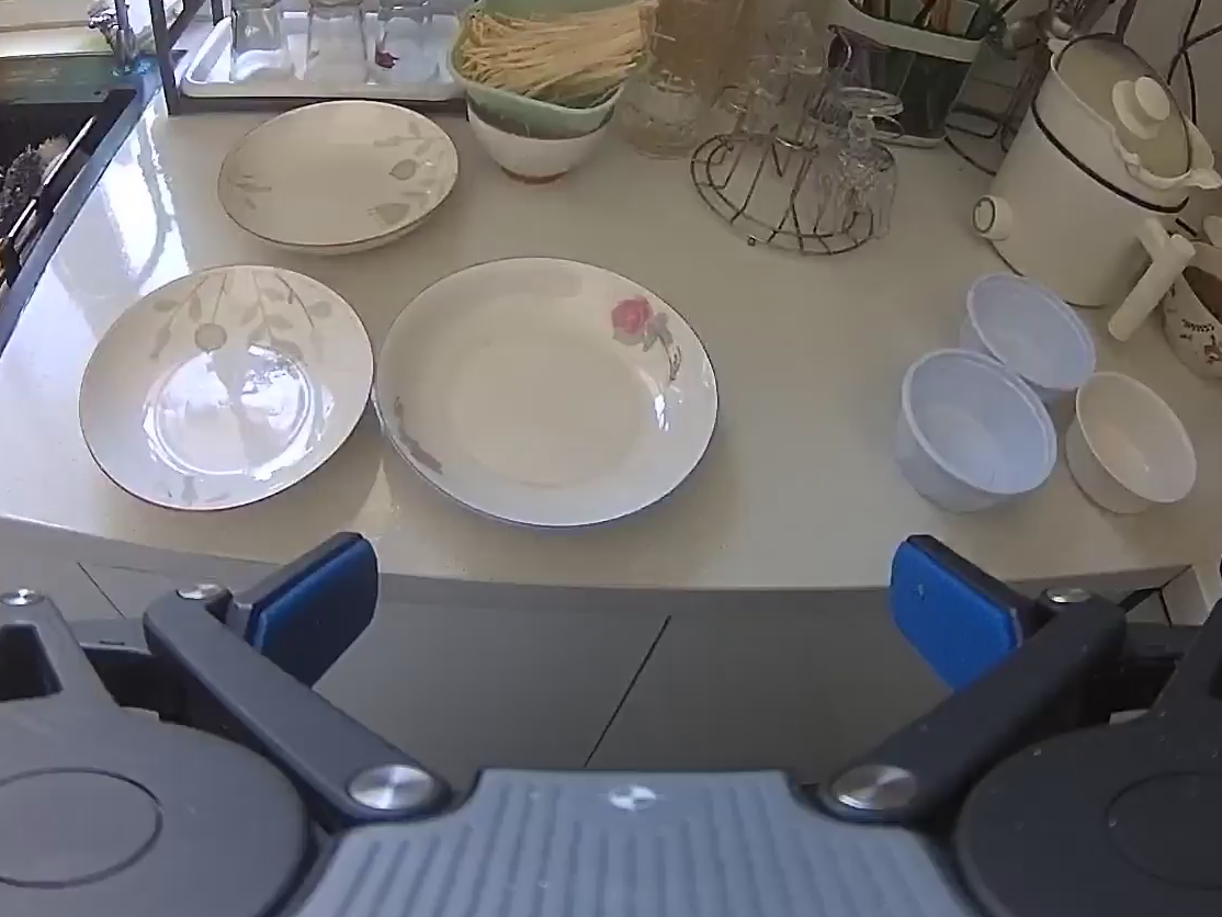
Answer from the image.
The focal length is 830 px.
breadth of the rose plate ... 7.9 inches
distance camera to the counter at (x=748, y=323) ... 23.1 inches
